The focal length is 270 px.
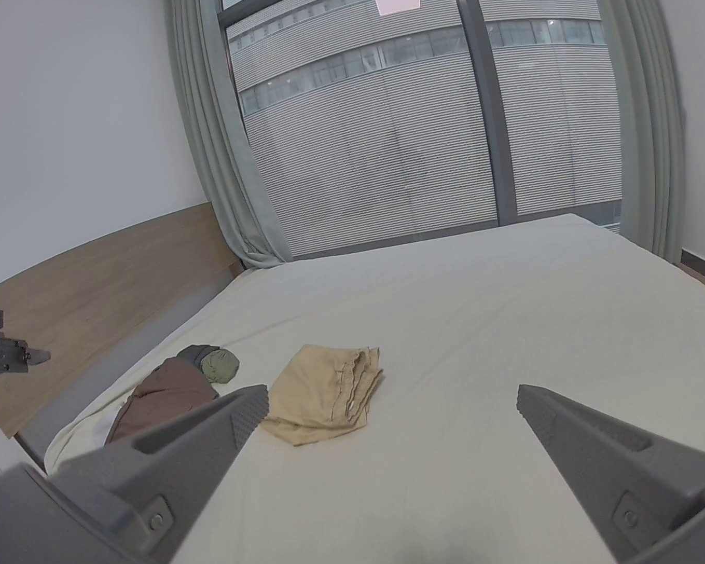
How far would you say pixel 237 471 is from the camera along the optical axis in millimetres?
441

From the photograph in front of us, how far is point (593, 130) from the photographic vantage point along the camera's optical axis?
0.926 m

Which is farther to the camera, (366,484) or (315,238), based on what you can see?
(315,238)

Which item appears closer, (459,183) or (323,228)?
(459,183)

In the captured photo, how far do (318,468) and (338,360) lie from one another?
23.6 centimetres

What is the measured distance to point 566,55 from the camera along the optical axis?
0.808 metres

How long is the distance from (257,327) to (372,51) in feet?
4.766

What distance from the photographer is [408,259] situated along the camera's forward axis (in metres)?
1.177

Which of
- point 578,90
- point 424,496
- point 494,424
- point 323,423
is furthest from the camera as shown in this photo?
point 578,90

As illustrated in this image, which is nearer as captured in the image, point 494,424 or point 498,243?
point 494,424

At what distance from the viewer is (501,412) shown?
0.396 meters

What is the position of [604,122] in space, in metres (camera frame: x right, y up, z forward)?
(1.313, 0.823, 0.884)

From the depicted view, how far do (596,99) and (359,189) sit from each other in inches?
56.28

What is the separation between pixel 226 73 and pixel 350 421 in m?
1.721

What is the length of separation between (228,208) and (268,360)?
1050 mm

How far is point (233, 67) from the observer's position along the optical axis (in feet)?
4.235

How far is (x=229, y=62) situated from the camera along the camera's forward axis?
4.164 feet

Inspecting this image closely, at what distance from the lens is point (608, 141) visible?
91.8 centimetres

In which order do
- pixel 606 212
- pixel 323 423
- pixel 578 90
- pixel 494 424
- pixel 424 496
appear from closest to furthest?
pixel 424 496, pixel 494 424, pixel 323 423, pixel 578 90, pixel 606 212

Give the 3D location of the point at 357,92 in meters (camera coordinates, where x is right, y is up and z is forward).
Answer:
(-0.001, 1.012, 1.245)

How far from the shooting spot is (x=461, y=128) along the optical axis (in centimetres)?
120.7

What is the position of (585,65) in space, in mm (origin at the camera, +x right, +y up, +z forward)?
(1175, 1107, 791)

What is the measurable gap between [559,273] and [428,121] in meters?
1.027
